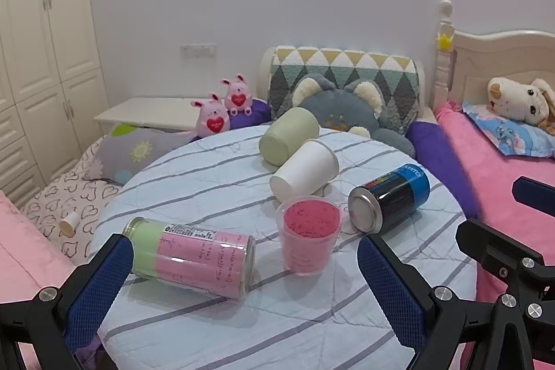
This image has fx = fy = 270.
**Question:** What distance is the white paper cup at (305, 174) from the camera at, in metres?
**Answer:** 0.362 metres

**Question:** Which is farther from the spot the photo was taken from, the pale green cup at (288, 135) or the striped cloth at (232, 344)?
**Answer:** the pale green cup

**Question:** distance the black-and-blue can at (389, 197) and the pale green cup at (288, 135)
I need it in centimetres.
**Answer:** 20.8 centimetres

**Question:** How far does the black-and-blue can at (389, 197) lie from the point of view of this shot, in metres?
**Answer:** 0.288 metres

